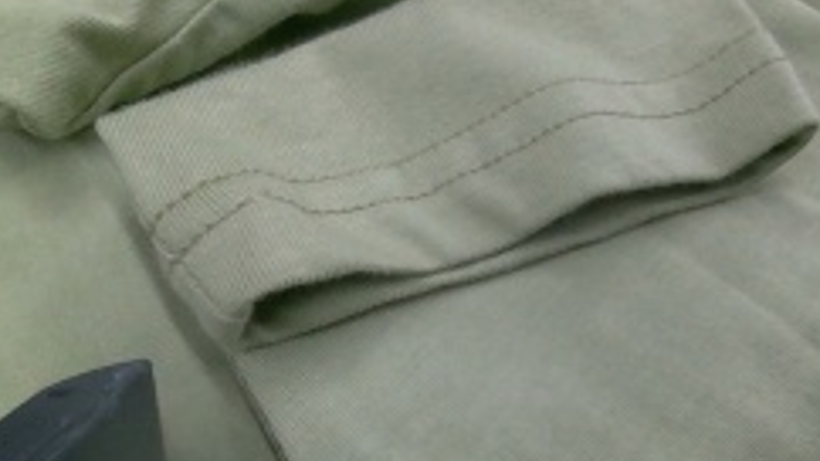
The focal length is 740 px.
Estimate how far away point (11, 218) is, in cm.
11.6
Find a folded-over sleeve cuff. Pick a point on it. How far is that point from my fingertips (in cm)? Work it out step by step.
Where the fingertips would meet: at (514, 384), depth ≈ 11.2 cm
Folded-over sleeve cuff: at (401, 161), depth ≈ 11.8 cm
Ahead = object depth - fingertip depth = 11.8 - 11.2 = 0.6 cm
Right of the fingertips ≈ -1.8 cm
Down from the fingertips ≈ -3.5 cm
Distance = √(ahead² + right² + down²) = √(0.6² + (-1.8)² + (-3.5)²) = 4.0 cm
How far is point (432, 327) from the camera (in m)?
0.11
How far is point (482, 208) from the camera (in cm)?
11.5
